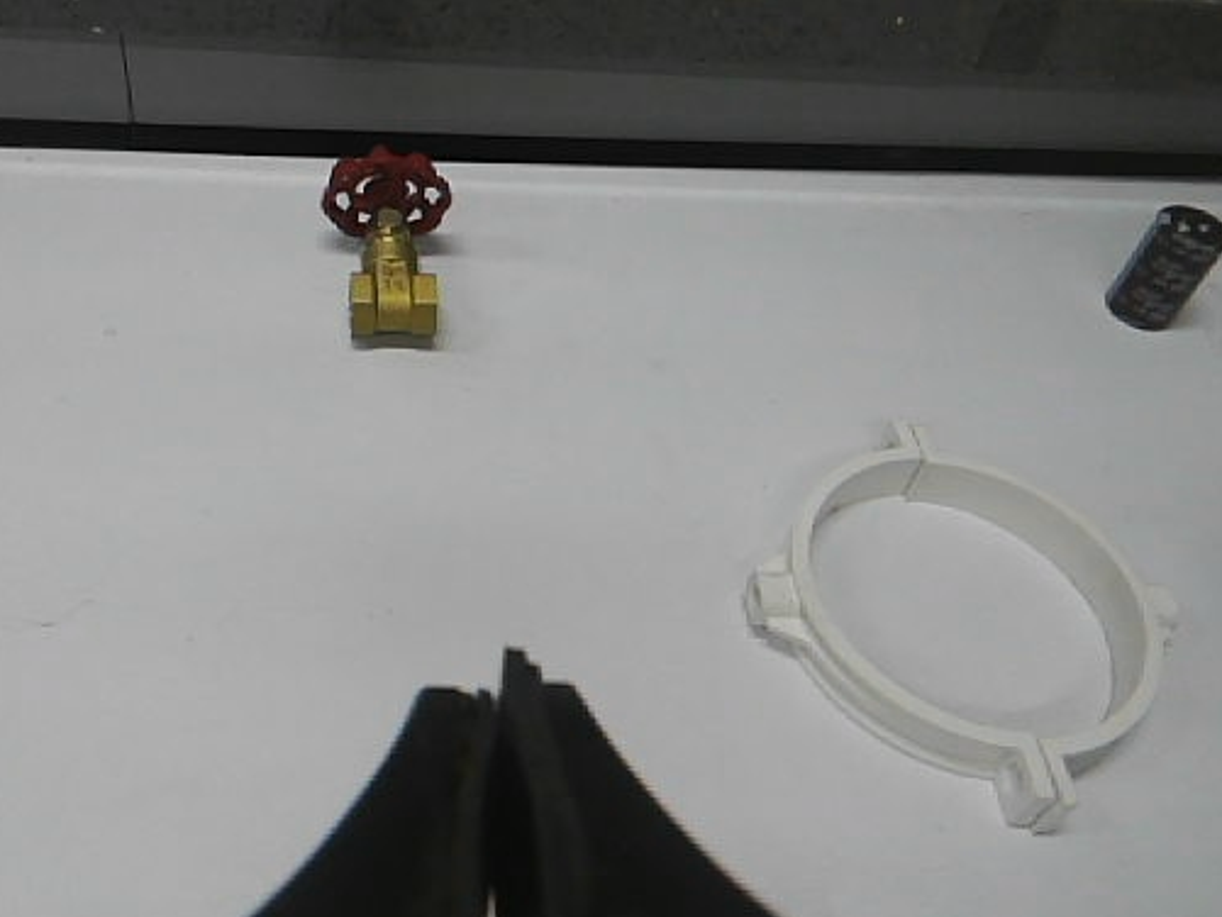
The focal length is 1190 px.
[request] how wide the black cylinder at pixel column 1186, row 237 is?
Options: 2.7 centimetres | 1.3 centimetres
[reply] 2.7 centimetres
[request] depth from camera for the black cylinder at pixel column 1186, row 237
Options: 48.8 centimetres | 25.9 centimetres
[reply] 48.8 centimetres
